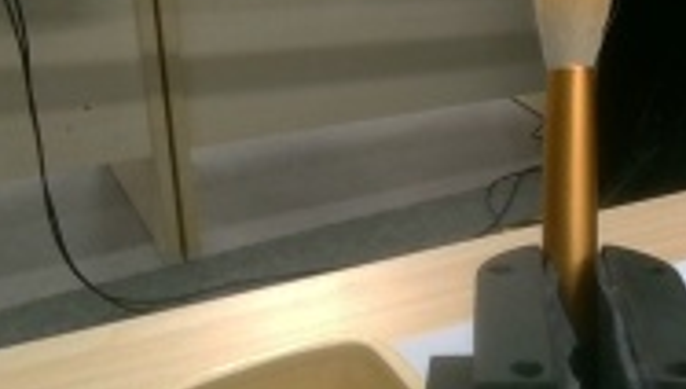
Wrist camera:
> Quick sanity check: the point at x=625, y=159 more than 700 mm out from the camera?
Yes
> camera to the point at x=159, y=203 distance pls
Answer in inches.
63.7 in
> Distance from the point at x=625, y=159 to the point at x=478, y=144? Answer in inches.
21.0 in
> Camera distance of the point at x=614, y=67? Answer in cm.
142.9 cm
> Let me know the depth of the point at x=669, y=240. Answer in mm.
562 mm
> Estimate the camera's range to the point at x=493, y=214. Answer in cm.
188.2 cm
